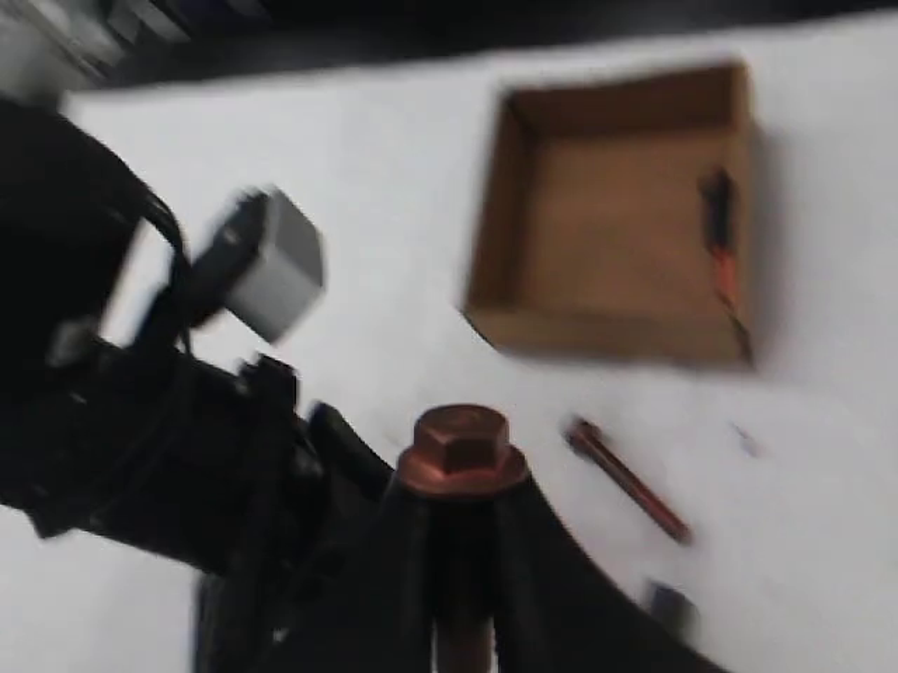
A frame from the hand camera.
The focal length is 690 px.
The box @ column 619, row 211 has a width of 6.1 inches.
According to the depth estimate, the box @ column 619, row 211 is 17.5 inches from the camera.
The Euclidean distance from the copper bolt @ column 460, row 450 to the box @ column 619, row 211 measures 14.5 inches.
